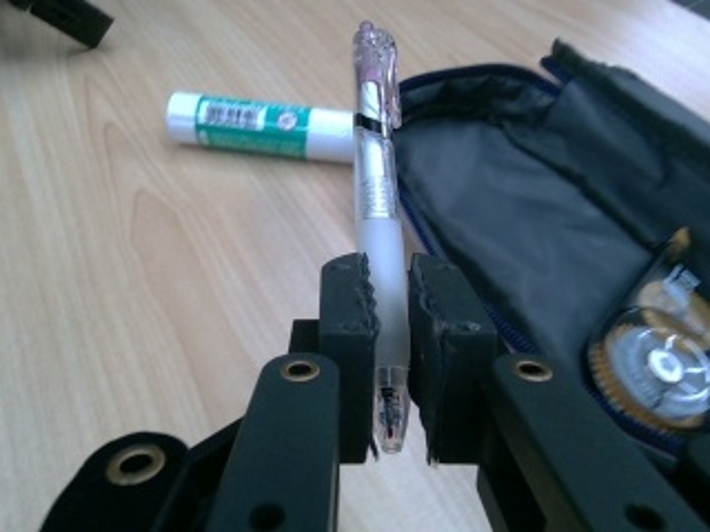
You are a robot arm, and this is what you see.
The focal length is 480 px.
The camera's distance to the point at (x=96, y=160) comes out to 24 centimetres.
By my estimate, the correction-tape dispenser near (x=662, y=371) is 17 centimetres from the camera.
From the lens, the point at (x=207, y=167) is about 25 centimetres away.
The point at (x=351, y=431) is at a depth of 8 centimetres.
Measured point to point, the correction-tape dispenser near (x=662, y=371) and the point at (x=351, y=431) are 14 centimetres apart.
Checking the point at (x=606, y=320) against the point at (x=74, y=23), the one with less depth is the point at (x=606, y=320).
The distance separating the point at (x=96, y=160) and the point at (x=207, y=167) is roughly 6 centimetres.
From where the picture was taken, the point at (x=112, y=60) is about 30 centimetres away.
